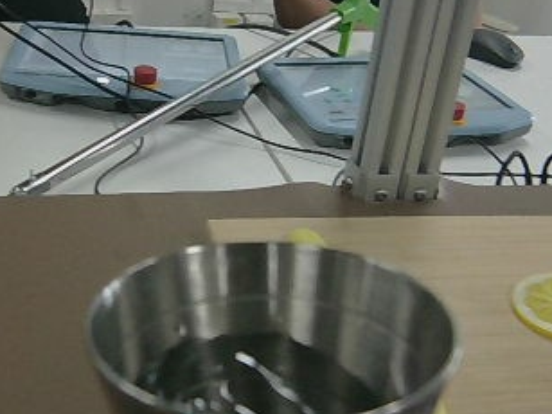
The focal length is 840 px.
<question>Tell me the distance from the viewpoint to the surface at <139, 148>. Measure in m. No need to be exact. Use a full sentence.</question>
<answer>The distance between the lens and the surface at <139, 148> is 0.89 m.</answer>
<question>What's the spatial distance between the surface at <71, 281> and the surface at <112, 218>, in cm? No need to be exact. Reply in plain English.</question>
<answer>Straight-line distance, the surface at <71, 281> to the surface at <112, 218>: 8 cm.</answer>
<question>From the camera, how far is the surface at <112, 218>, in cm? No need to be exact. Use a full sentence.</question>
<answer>The surface at <112, 218> sits 57 cm from the camera.</answer>
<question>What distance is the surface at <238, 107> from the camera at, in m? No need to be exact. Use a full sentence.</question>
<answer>Measured from the camera, the surface at <238, 107> is 1.00 m away.</answer>
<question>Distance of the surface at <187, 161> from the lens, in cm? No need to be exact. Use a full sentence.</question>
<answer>From where the picture was taken, the surface at <187, 161> is about 89 cm away.</answer>
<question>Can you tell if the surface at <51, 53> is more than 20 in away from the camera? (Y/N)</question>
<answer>Y</answer>
